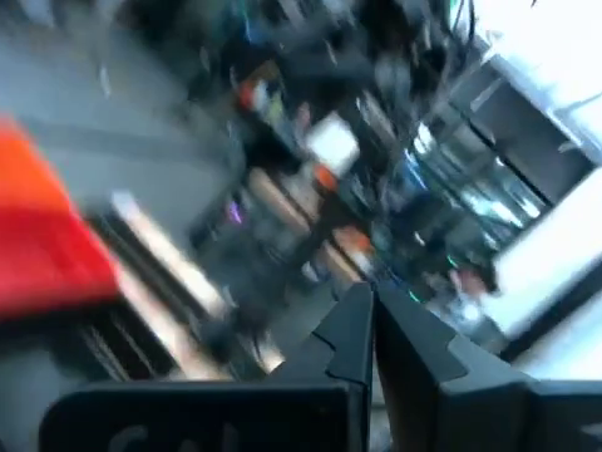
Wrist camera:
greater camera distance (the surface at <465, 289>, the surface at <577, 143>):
The surface at <577, 143>
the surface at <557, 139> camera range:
3.63 m
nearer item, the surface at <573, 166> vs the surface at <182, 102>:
The surface at <573, 166>
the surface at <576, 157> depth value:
3.60 m
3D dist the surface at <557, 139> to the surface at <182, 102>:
3.80 m
